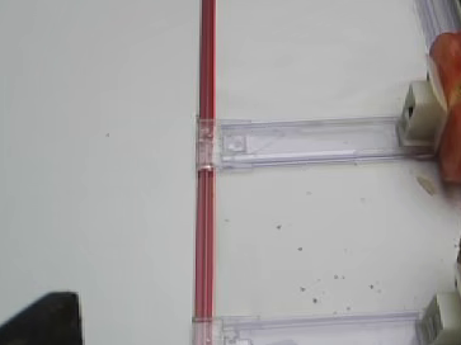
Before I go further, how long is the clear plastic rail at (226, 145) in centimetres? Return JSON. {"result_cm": 13.3}
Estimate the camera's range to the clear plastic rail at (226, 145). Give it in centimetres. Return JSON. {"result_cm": 40.7}
